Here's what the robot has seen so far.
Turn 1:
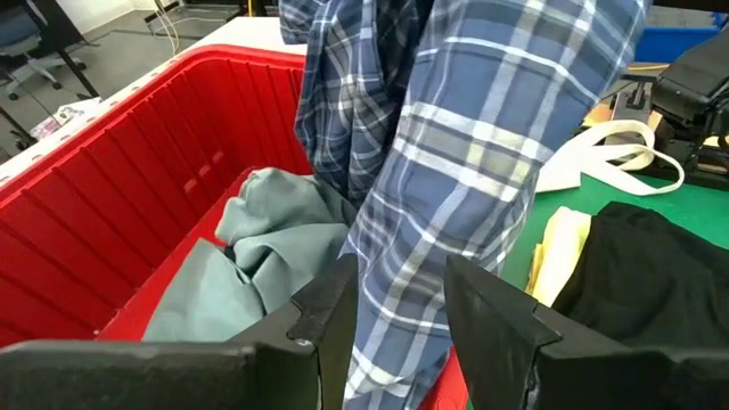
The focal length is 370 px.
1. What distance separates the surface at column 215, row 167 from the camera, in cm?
Approx. 54.1 centimeters
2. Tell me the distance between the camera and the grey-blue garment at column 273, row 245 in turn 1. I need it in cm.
Approx. 33.1 centimeters
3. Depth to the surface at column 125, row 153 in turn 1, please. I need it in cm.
Approx. 40.6 centimeters
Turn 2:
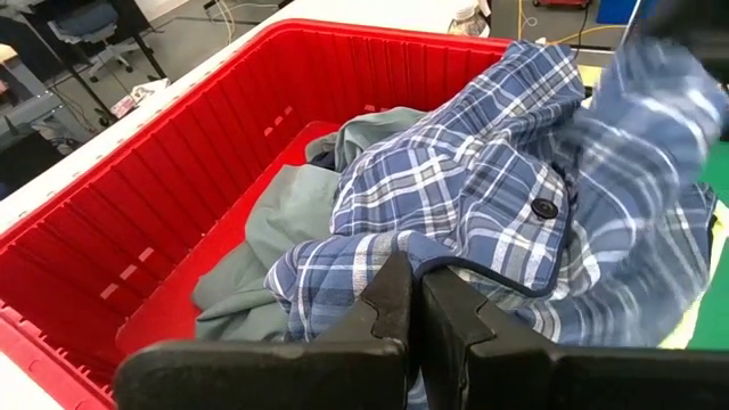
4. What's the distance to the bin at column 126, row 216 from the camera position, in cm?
Approx. 47.3 centimeters
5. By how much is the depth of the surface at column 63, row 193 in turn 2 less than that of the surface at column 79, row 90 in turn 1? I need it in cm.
248.3 centimeters
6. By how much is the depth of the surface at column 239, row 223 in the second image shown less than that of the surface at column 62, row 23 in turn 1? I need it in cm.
283.5 centimeters
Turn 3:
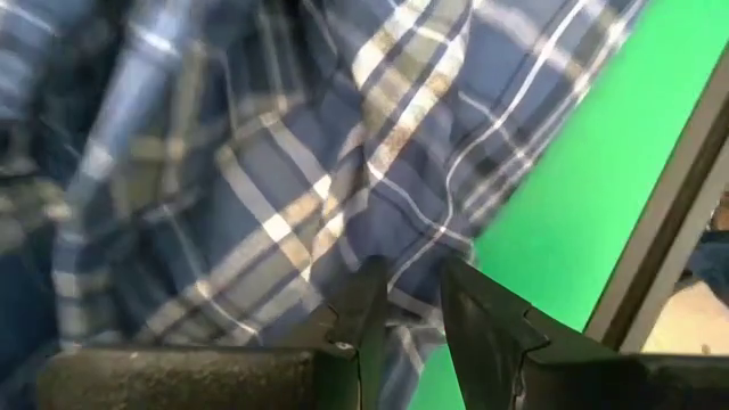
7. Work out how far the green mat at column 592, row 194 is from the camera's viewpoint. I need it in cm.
Approx. 12.6 centimeters
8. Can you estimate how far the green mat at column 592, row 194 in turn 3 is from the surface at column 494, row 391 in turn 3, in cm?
Approx. 8.9 centimeters
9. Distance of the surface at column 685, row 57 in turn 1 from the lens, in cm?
Approx. 45.6 centimeters
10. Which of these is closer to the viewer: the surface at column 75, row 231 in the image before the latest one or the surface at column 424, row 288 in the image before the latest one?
The surface at column 424, row 288 in the image before the latest one
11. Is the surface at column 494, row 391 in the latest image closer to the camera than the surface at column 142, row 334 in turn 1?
Yes
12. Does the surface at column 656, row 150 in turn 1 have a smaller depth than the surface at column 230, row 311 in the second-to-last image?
No
